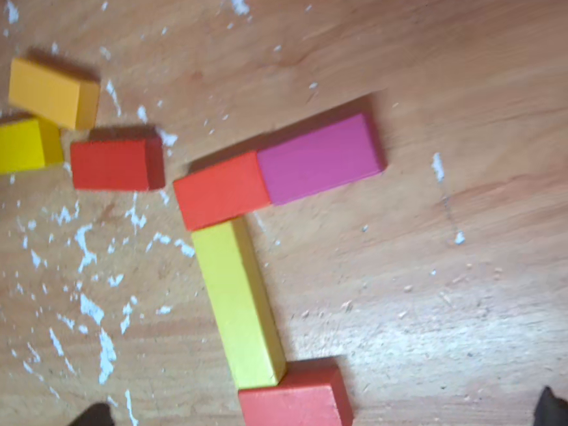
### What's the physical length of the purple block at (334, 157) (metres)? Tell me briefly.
It's about 0.063 metres long.

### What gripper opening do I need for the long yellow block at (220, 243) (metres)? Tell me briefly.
Probably around 0.033 metres.

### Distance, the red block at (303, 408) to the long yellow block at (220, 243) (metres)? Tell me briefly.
Estimated: 0.095 metres.

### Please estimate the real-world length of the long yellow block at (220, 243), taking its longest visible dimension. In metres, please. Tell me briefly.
0.089 metres or so.

